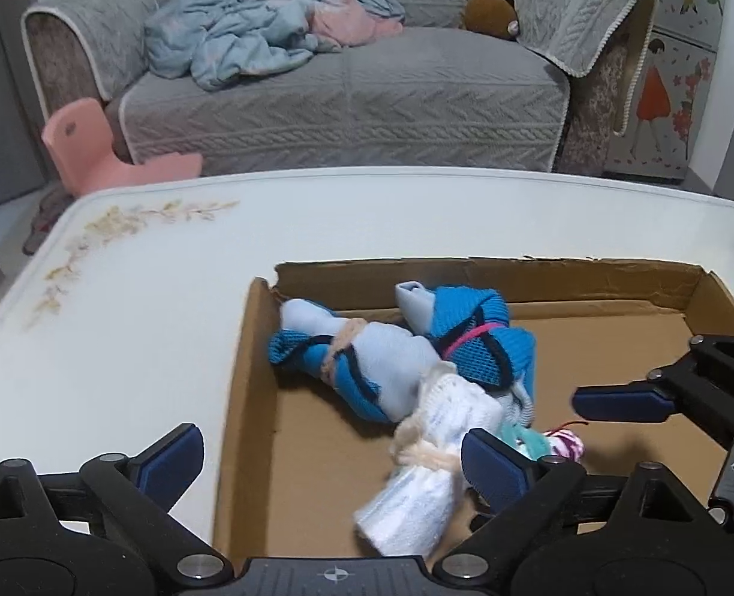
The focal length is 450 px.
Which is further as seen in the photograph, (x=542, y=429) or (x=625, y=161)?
(x=625, y=161)

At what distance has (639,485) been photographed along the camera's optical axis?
77 mm

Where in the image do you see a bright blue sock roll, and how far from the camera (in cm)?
(481, 339), 23.1 cm

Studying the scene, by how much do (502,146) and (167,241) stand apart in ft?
3.172

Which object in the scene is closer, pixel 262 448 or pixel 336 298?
pixel 262 448

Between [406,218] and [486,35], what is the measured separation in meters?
1.232

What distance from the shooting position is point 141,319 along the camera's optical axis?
1.020ft

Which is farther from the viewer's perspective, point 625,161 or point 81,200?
point 625,161

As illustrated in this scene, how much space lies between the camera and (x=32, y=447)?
0.228m

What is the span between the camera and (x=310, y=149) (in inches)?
42.91

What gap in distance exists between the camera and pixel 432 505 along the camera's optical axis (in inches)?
6.68

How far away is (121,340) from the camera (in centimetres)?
29.6

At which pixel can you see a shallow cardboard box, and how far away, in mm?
(565, 276), 285 mm

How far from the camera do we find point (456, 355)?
234 mm

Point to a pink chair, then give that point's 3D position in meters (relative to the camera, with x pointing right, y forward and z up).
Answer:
(97,147), at (-0.665, 0.932, 0.393)

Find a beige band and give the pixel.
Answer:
(423, 456)

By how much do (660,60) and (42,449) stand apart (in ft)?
5.746

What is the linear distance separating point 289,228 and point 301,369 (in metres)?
0.174

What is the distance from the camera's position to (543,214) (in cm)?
40.0

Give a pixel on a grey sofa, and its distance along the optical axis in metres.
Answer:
[337, 81], 1.010 metres

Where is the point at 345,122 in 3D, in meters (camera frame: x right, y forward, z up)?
(-0.049, 1.049, 0.434)

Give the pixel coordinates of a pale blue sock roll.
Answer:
(367,357)

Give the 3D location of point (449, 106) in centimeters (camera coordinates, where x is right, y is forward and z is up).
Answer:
(20.9, 103.1, 47.7)
